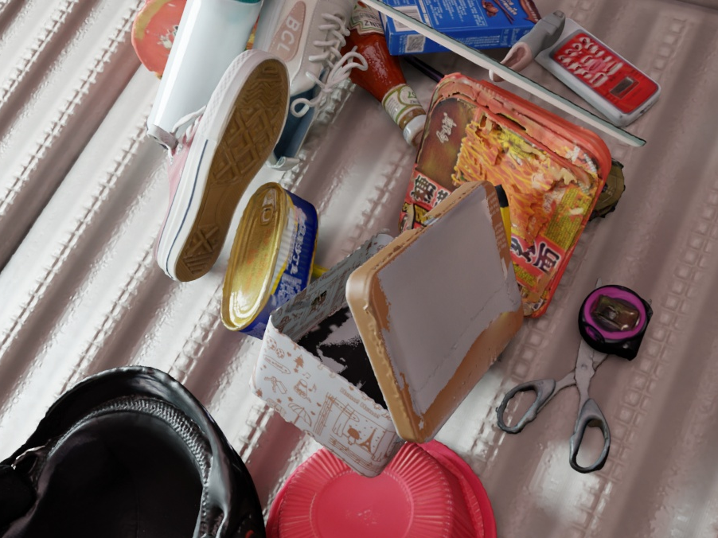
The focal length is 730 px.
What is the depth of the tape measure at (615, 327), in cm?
61.8
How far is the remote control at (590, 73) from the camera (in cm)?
72.9
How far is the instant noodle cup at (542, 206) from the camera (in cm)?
63.5
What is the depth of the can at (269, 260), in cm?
68.9
